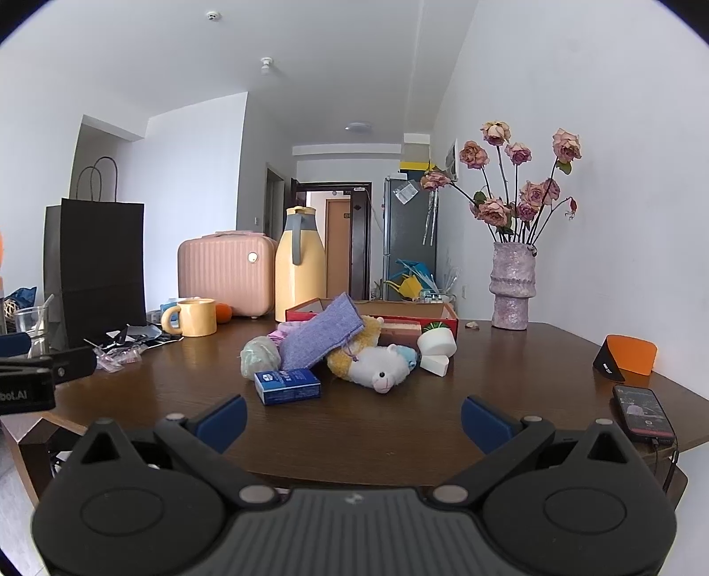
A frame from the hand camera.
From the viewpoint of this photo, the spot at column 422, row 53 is 191.1 centimeters away.
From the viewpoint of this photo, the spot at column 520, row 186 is 116.9 centimeters away.
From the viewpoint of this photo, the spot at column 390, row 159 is 467.9 centimeters away.
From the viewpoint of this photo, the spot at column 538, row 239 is 104.7 centimeters away.
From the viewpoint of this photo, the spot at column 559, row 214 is 86.8 centimeters away.
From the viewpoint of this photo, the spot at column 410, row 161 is 342.6 centimeters away.
